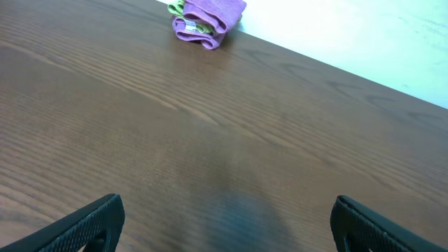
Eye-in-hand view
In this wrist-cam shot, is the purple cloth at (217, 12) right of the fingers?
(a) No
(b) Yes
(a) No
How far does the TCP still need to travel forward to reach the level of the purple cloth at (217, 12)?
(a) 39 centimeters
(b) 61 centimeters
(a) 39 centimeters
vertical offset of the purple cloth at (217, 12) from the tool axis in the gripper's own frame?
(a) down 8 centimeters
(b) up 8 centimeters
(b) up 8 centimeters
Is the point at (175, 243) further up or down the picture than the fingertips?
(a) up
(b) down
(b) down
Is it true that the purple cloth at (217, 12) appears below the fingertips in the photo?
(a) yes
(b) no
(b) no
